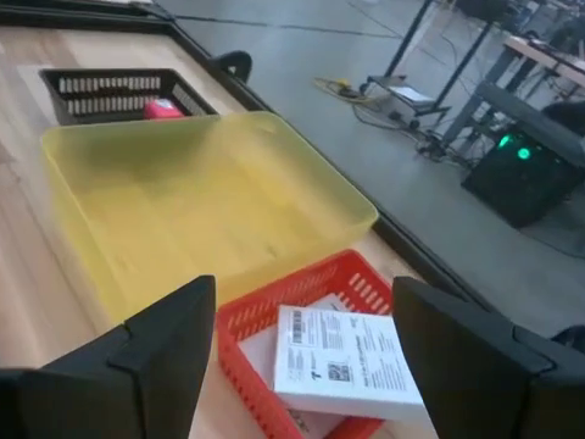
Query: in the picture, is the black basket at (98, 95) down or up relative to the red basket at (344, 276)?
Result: up
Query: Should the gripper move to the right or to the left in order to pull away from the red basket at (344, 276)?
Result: left
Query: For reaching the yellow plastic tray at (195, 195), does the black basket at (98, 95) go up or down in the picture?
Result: down
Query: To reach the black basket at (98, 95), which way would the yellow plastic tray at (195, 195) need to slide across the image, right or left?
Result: left
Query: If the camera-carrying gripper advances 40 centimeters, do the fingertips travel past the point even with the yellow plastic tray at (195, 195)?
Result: yes
